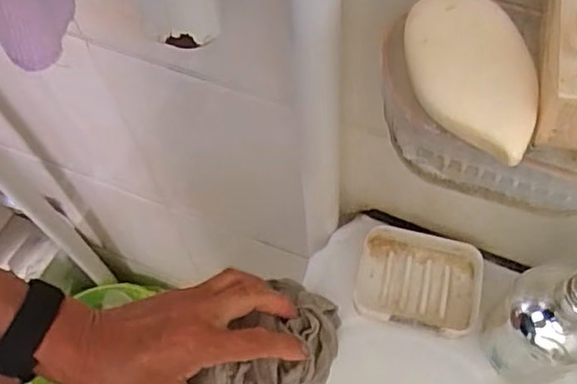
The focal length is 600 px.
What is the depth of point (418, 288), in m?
0.514
